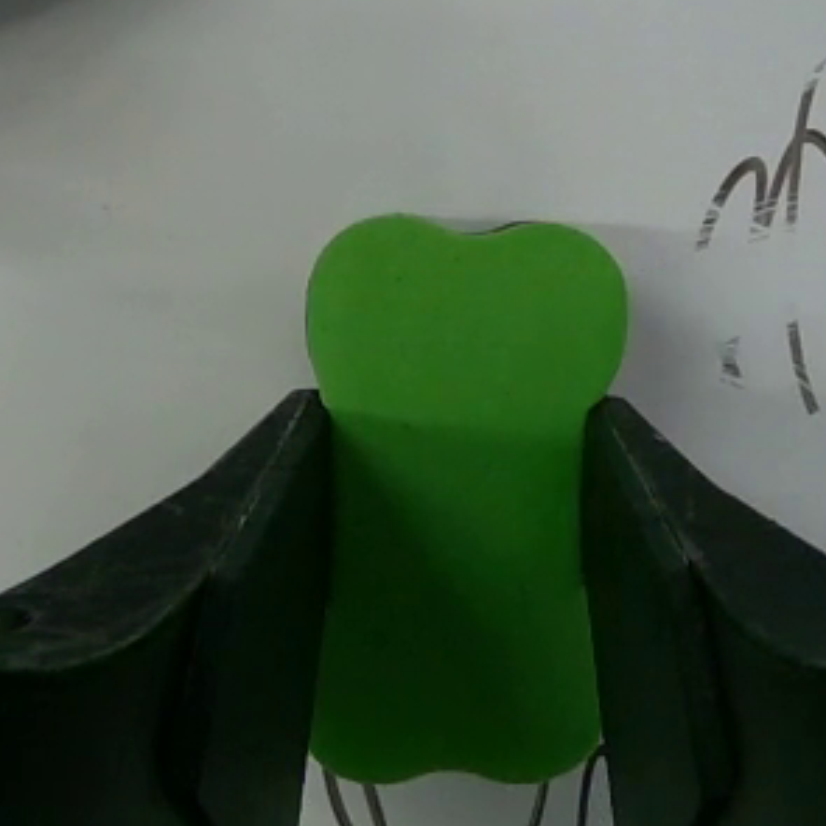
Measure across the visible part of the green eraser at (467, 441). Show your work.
True size ≈ 6.6 cm
Edges: (467, 236), (467, 771)
Size in the image = 771 − 236 = 535 px
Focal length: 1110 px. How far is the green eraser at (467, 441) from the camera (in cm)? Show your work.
Distance = focal length × true size ÷ size in the image = 1110 × 6.6 ÷ 535 = 13.7 cm
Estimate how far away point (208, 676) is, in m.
0.077
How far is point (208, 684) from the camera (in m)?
0.077
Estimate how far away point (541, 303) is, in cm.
13.7
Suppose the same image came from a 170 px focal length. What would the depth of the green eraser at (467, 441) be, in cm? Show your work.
Distance = focal length × true size ÷ size in the image = 170 × 6.6 ÷ 535 = 2.1 cm
